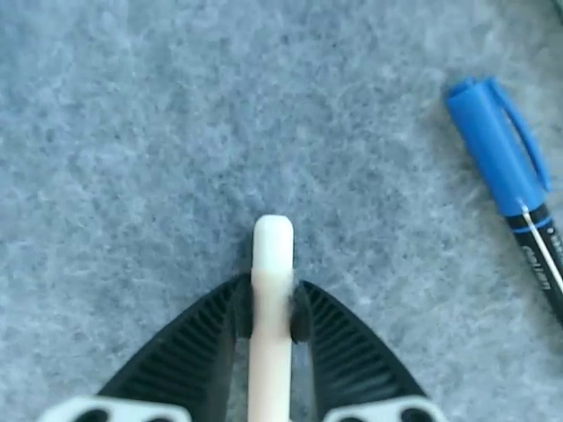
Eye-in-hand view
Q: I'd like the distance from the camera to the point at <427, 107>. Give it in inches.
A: 4.6 inches
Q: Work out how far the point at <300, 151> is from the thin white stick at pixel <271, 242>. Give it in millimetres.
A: 28 millimetres
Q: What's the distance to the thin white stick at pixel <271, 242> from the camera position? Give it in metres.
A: 0.112 metres
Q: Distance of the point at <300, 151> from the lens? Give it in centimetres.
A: 11.5 centimetres
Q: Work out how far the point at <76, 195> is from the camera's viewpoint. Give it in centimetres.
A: 11.3 centimetres
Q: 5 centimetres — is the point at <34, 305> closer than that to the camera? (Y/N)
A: N
